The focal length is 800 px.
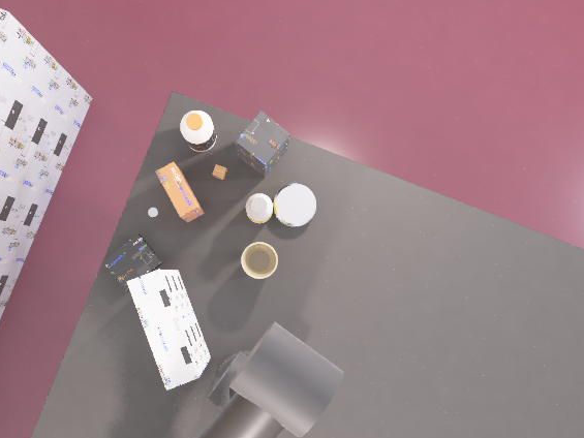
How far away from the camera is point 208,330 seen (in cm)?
160.1

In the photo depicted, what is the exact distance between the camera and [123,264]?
1576mm

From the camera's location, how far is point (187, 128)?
4.855 ft

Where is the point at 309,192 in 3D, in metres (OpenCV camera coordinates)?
(0.035, -0.052, 1.591)

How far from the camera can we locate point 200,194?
5.308 feet

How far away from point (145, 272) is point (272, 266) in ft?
0.824

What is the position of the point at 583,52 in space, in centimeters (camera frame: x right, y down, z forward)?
(84.7, -48.5, 235.3)

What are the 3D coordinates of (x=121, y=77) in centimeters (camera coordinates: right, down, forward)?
(-49.4, -40.8, 229.8)

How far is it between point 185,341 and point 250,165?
1.463 ft

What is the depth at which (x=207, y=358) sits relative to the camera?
1520 millimetres

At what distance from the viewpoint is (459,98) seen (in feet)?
7.646

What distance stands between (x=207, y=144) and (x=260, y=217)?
181 millimetres

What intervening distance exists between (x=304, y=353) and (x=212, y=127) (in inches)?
23.10

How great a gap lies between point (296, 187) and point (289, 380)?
61.3cm

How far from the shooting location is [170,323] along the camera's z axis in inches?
50.87

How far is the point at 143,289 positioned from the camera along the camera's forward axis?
4.246ft

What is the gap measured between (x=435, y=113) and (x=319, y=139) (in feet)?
1.127

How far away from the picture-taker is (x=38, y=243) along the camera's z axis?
7.405ft
